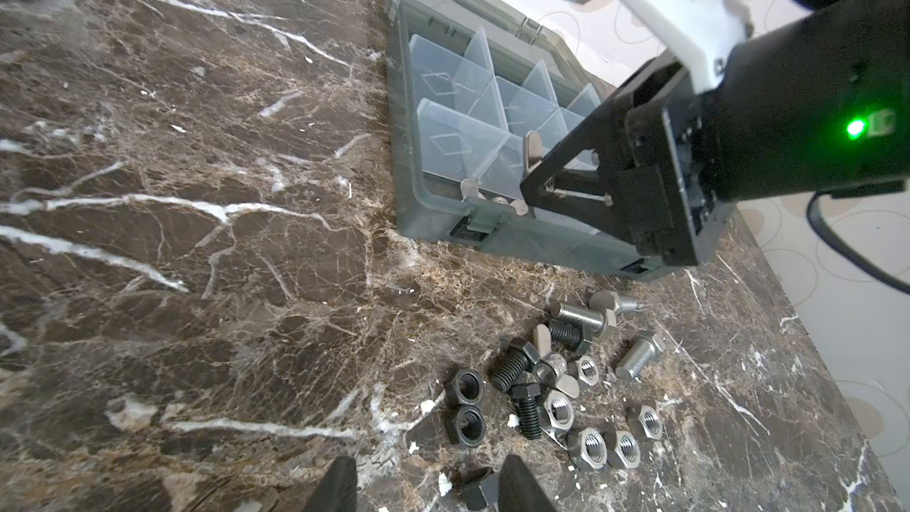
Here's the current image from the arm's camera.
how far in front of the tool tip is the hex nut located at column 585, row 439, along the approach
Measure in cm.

9.7 centimeters.

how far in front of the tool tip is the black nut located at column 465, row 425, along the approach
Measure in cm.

8.4 centimeters.

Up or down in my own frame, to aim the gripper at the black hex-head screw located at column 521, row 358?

Down.

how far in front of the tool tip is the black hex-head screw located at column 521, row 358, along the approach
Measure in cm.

11.9 centimeters.

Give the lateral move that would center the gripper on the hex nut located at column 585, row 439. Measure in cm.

10.8 centimeters to the right.

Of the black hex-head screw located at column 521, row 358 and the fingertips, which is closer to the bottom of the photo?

The fingertips.

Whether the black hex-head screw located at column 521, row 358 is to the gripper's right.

Yes.

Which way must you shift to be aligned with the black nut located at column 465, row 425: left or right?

Right.

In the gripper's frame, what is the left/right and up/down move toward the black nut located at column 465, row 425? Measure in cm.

2.4 centimeters to the right, 7.5 centimeters down.

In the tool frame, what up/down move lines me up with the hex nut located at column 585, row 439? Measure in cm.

10.2 centimeters down.

